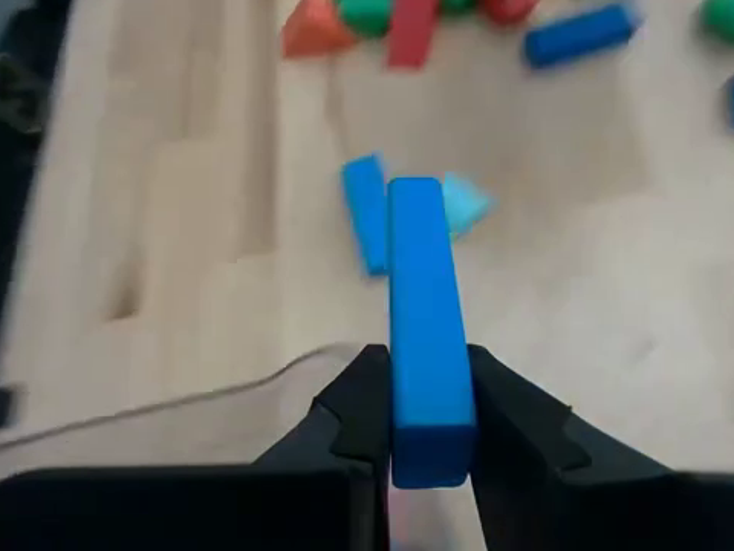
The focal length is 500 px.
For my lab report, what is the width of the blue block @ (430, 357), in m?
0.014 m
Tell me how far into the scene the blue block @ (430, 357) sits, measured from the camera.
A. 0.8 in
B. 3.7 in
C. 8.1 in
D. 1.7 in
B
